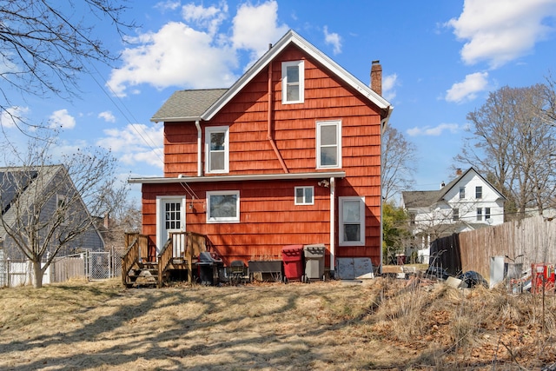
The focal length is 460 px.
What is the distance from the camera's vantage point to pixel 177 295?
459 inches

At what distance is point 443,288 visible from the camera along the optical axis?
988 cm

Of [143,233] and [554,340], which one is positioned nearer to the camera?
[554,340]

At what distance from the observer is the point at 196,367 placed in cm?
690

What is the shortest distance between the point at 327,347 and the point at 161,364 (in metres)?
2.65

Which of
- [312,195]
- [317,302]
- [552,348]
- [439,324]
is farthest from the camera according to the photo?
[312,195]

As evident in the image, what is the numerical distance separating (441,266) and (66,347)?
58.0ft

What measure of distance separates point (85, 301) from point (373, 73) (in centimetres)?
1285

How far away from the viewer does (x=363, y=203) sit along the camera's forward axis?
50.7 feet

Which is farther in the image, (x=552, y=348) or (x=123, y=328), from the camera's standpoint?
(x=123, y=328)

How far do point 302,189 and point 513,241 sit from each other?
22.6ft

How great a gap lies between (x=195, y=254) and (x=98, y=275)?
9.92 m

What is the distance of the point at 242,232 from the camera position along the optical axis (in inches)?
595

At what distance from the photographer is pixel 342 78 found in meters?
15.7

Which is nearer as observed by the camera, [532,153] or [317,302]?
[317,302]

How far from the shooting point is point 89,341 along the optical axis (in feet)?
28.7

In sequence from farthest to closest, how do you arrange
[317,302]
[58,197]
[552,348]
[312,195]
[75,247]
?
[75,247], [58,197], [312,195], [317,302], [552,348]

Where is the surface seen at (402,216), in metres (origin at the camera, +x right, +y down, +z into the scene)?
(10.54, 2.64, 39.28)

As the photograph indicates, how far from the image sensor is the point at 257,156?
53.3 ft

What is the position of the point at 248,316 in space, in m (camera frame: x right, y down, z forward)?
(-0.61, 2.75, 9.73)

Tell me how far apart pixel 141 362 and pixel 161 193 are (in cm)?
884

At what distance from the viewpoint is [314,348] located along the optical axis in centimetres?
763

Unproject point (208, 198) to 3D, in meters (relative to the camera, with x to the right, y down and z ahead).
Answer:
(-2.29, 0.43, 15.38)
